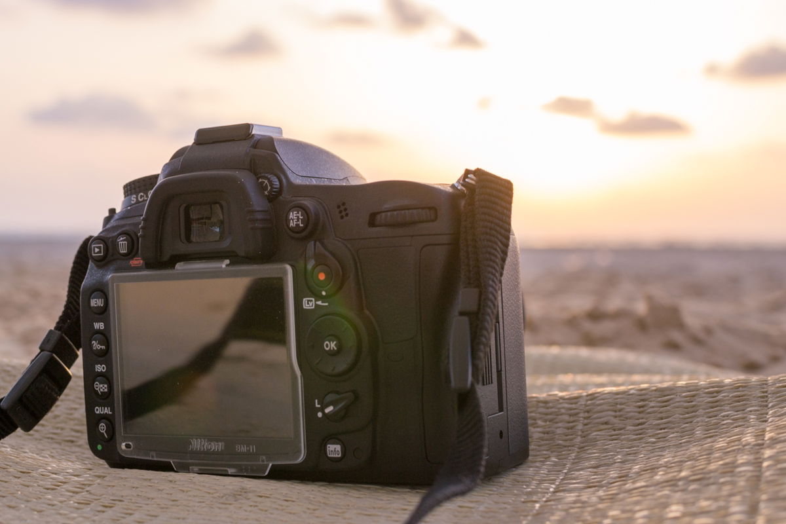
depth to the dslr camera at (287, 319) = 37.6cm
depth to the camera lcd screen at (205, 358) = 38.5cm
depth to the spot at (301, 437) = 37.8cm
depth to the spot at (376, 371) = 37.1cm
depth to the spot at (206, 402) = 38.7cm
